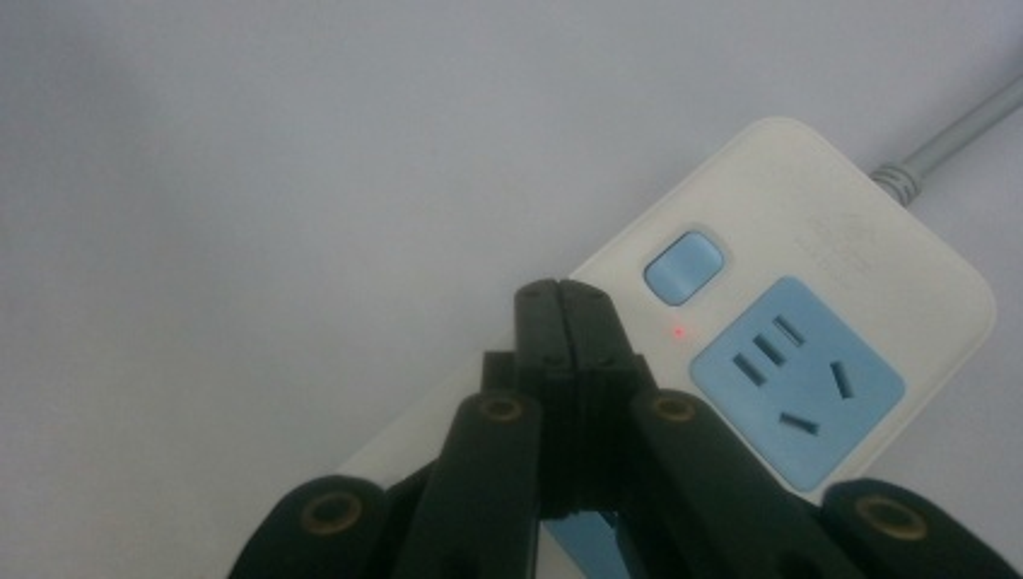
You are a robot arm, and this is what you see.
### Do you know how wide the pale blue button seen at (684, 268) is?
It measures about 0.011 m.

